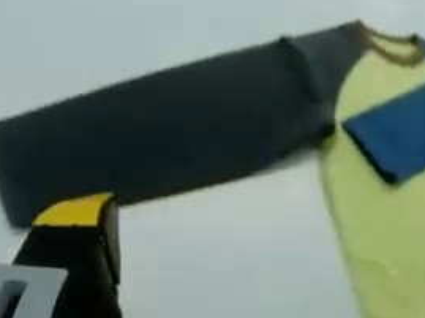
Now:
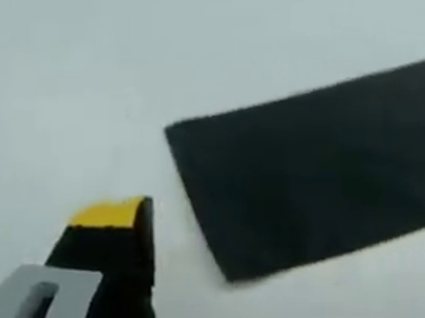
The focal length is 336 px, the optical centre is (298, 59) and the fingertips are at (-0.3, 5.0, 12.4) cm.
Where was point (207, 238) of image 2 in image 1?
[9, 217]
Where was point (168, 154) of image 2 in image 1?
out of view
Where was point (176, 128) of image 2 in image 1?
out of view
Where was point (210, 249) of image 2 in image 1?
[11, 225]
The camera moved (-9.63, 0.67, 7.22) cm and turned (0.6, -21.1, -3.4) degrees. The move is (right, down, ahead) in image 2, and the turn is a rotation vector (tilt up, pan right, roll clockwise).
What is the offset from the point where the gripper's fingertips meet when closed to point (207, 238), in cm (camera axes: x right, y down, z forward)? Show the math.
In image 1: (9, 217)
Lens distortion: too large to triangulate
Depth by eye ≈ 13.3 cm
Right of the camera ≈ -4.1 cm
Down from the camera ≈ 8.1 cm
From the fingertips = (right, down, depth) - fingertips = (-4.1, 8.1, 13.3) - (-0.3, 5.0, 12.4) = (-3.8, 3.1, 0.9) cm
Between the fingers? no
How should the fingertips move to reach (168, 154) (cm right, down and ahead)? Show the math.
In image 1: out of view, so can't triangulate
Depth by eye ≈ 15.7 cm
Right of the camera ≈ -6.6 cm
Down from the camera ≈ 4.8 cm
From the fingertips = (right, down, depth) - fingertips = (-6.6, 4.8, 15.7) - (-0.3, 5.0, 12.4) = (-6.3, -0.2, 3.3) cm
Between the fingers? no
